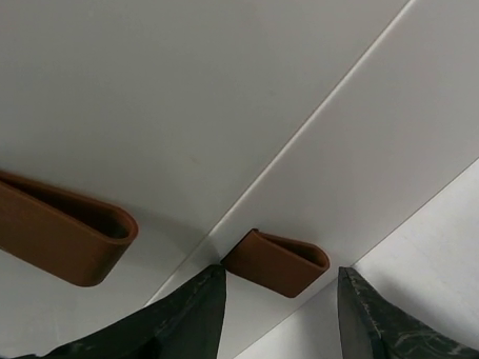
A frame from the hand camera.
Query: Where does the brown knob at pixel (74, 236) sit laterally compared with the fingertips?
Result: Left 4.5 centimeters.
